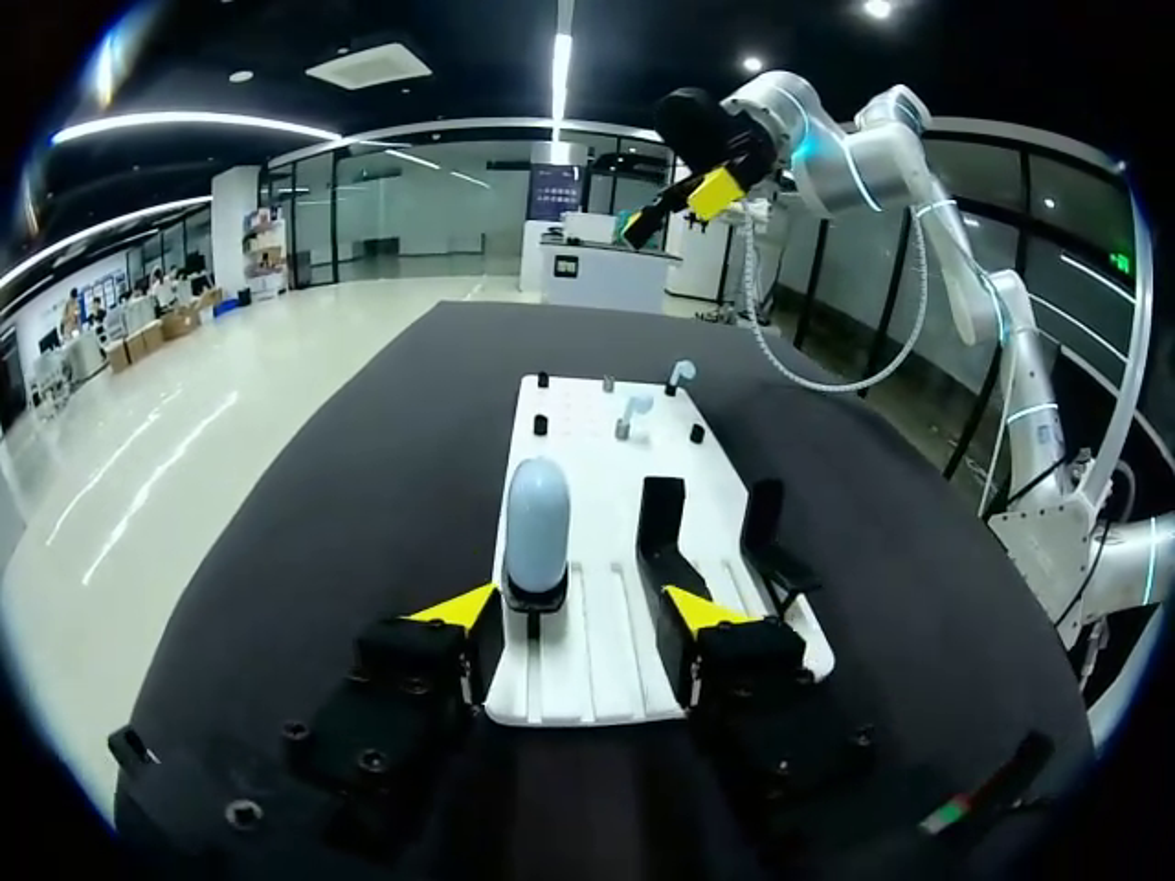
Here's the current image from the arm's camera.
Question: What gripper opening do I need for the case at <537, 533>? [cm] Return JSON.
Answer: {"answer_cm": 2.3}

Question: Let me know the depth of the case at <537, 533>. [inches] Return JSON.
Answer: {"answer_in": 5.3}

